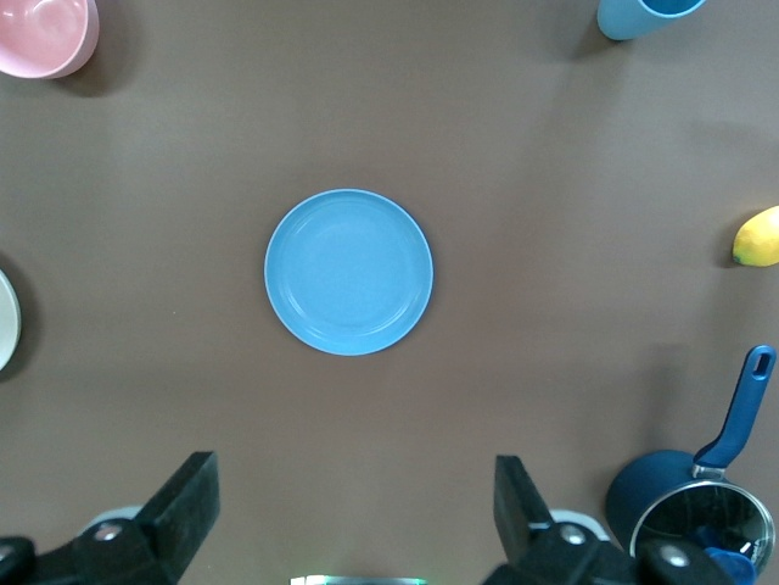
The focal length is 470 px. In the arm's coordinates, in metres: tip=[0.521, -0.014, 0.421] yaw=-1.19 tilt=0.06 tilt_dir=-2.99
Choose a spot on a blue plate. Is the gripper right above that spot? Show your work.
Blue plate: pixel (347, 258)
Spot straight below the gripper: (385, 283)
Offset right in the picture ≈ -0.045 m
Offset up in the picture ≈ 0.030 m
Picture right, in the arm's axes = (cos(yaw), sin(yaw)) = (cos(-1.19), sin(-1.19)) = (0.372, -0.928)
Picture up, in the arm's axes = (-sin(yaw), cos(yaw)) = (0.928, 0.372)
Move = offset right * picture right + offset up * picture up = -0.045 * (0.372, -0.928) + 0.030 * (0.928, 0.372) = (0.011, 0.053) m
New position = tip + move = (0.521, -0.014) + (0.011, 0.053) = (0.532, 0.039) m
Distance to move = sqrt(0.011^2 + 0.053^2) = 0.054 m
Lined up (within 0.02 m)? 0.054 >= 0.02, so no
